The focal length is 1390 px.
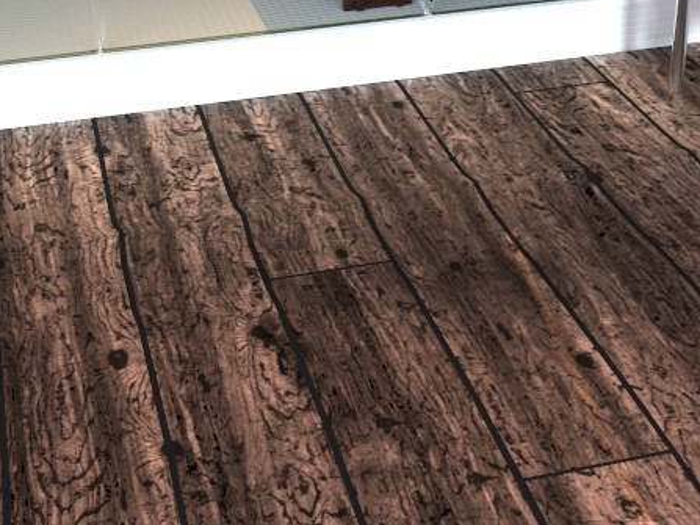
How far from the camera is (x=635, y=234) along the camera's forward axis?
2.32m

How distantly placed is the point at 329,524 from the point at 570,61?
1.56 metres

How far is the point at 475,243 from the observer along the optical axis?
2316 millimetres

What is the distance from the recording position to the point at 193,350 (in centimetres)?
208

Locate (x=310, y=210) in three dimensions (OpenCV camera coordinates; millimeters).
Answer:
(-68, -91, 2440)

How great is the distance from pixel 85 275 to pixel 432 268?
57cm

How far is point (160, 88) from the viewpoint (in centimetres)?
282

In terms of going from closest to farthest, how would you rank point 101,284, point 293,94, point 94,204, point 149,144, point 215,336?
point 215,336, point 101,284, point 94,204, point 149,144, point 293,94

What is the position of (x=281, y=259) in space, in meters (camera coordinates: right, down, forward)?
(-0.11, -0.01, 2.30)

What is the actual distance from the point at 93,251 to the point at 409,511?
848mm

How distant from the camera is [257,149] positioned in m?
2.67

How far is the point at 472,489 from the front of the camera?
178 cm

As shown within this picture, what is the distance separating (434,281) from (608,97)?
2.65 ft

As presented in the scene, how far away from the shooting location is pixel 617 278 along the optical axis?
220 cm

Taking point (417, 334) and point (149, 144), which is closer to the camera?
point (417, 334)

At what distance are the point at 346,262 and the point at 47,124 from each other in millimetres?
846

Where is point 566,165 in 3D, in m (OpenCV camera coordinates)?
(0.40, -0.18, 2.56)

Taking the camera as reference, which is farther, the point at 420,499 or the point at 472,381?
the point at 472,381

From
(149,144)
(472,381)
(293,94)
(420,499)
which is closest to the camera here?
(420,499)

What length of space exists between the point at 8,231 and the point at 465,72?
106cm

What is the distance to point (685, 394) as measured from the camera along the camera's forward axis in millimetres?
1930

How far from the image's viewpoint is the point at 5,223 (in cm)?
244

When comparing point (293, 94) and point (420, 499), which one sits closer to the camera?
point (420, 499)
